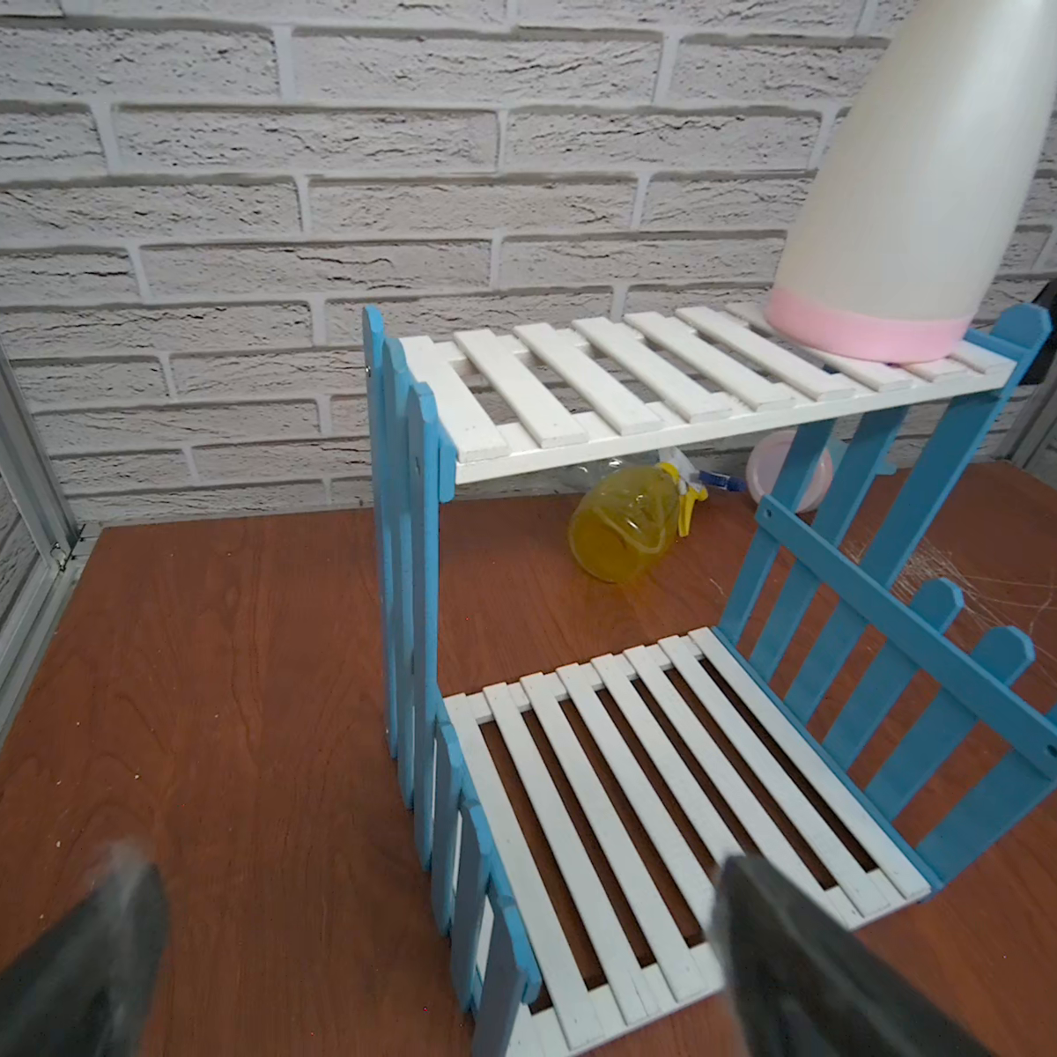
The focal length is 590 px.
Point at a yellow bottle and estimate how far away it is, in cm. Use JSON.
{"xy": [631, 515], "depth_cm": 54.2}
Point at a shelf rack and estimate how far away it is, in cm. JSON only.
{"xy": [602, 387], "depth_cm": 23.8}
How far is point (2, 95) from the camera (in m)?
0.452
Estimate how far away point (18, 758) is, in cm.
42.5
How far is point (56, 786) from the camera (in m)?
0.409
